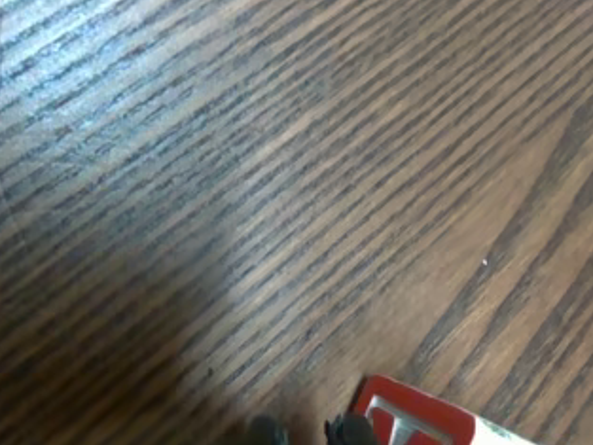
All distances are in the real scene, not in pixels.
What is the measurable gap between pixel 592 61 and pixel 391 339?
0.077 m

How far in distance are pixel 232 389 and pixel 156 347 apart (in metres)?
0.015

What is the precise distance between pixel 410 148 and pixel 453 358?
0.140ft

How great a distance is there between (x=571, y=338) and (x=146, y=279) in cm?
9.2

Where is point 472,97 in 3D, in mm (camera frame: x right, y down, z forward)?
(35, -25, 124)

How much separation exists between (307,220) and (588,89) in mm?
73

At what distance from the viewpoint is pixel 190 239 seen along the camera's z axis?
10.3 centimetres

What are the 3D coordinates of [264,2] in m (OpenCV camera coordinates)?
(-0.006, -0.038, 0.108)

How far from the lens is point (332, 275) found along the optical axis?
0.370 feet

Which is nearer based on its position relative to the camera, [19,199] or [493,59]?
[19,199]

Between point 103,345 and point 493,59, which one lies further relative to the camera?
point 493,59

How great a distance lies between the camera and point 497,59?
126 millimetres

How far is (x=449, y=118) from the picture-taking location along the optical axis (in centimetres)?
12.2

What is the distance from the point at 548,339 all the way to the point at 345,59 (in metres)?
0.074

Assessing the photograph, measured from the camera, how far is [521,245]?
0.129 metres

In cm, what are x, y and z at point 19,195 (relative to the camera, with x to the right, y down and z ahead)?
(-4.2, -0.4, 9.4)

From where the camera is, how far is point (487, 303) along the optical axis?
12.5cm

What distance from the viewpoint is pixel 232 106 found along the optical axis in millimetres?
106

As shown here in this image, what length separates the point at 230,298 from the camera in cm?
10.6

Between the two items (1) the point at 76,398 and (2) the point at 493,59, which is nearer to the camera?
(1) the point at 76,398

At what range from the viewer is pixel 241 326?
0.349 feet
